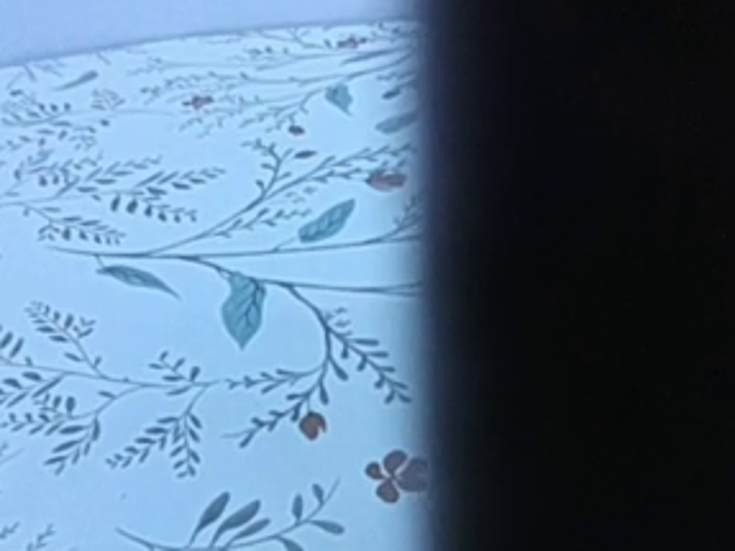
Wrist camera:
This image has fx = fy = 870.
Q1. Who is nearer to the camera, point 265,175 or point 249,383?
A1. point 249,383

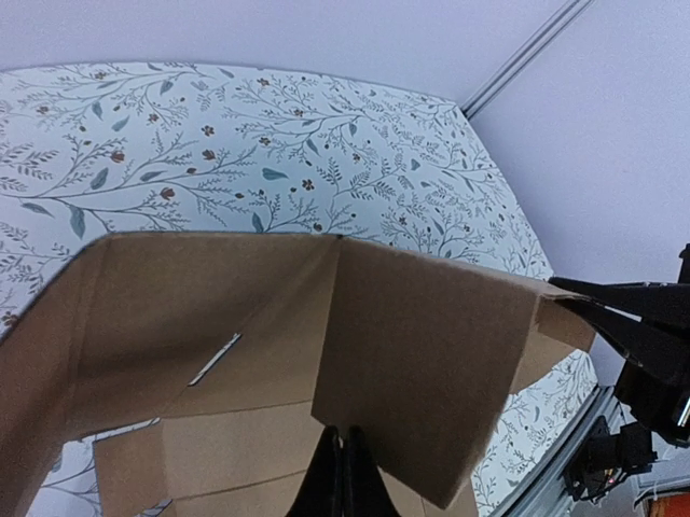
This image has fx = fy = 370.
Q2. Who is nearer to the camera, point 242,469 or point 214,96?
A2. point 242,469

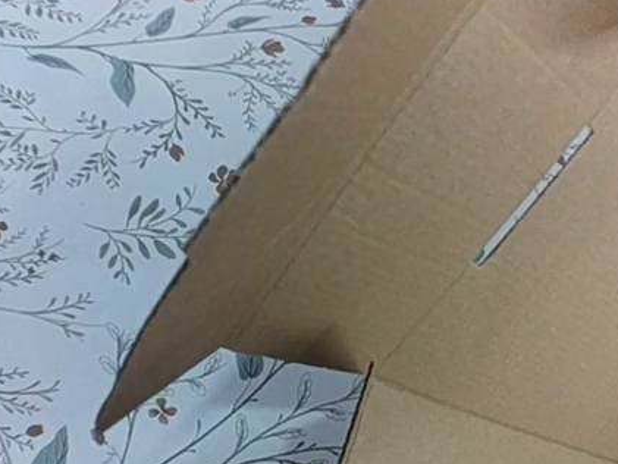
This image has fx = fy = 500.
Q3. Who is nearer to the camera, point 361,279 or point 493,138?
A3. point 493,138

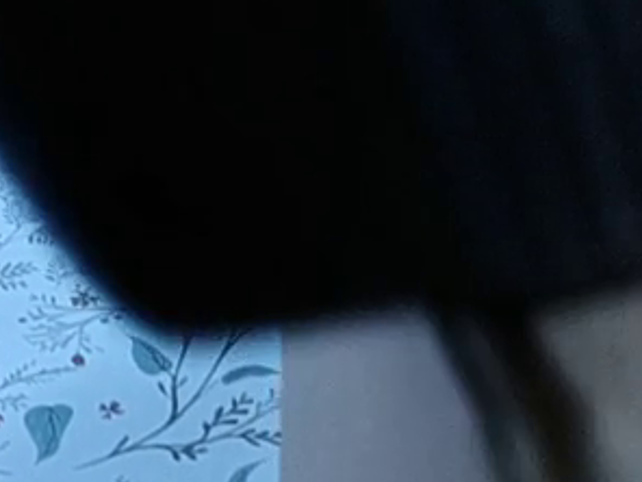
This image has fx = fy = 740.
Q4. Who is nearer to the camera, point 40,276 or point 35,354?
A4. point 35,354

